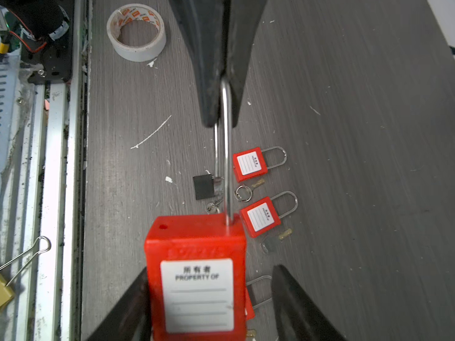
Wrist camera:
Prompt: Camera view: the red plastic padlock at x=261, y=218 left or right of the gripper?
Response: I'd say right.

Prompt: the tape roll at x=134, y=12 relative to the jaws, all three axes please
Response: The tape roll is 138 millimeters to the left, 129 millimeters up and 375 millimeters forward.

Prompt: Tell me the distance from the viewpoint to the red plastic padlock at x=261, y=218.
Response: Depth: 293 millimeters.

